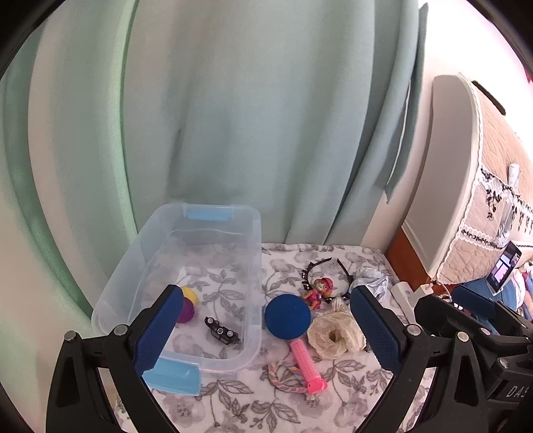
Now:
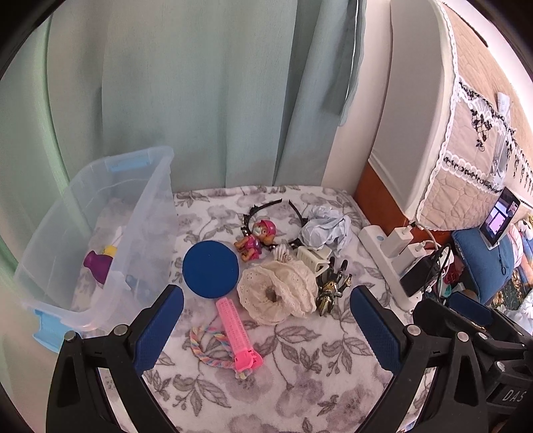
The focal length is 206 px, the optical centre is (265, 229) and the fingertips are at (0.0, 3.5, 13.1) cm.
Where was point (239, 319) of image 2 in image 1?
[309, 355]
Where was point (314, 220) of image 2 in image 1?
[361, 279]
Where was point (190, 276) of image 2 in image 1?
[269, 321]
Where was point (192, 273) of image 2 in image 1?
[271, 319]
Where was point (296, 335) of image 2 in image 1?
[348, 366]
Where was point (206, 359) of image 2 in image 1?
[283, 387]
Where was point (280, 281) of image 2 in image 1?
[346, 327]
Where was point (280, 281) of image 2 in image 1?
[346, 326]
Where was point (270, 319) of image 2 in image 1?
[332, 354]
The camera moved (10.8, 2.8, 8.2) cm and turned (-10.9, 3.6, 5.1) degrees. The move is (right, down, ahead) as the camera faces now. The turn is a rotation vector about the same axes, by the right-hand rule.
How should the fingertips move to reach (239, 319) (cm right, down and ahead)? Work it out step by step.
Same point in image 1: (309, 355)
Lens distortion: too large to triangulate
Depth by eye ≈ 26.0 cm
Right of the camera ≈ -3.6 cm
Down from the camera ≈ 12.4 cm
Offset = (right, down, depth) − fingertips = (-3.6, 12.4, 26.0) − (0.0, 3.5, 13.1) = (-3.6, 8.9, 12.9) cm
Would the fingertips close on that exact spot? no
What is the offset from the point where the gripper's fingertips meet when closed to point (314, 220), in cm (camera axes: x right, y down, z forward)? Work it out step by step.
Same point in image 1: (361, 279)
Lens distortion: too large to triangulate
Depth by eye ≈ 35.2 cm
Right of the camera ≈ 8.6 cm
Down from the camera ≈ -1.4 cm
Offset = (right, down, depth) − fingertips = (8.6, -1.4, 35.2) − (0.0, 3.5, 13.1) = (8.6, -4.9, 22.1) cm
Would the fingertips close on that exact spot? no
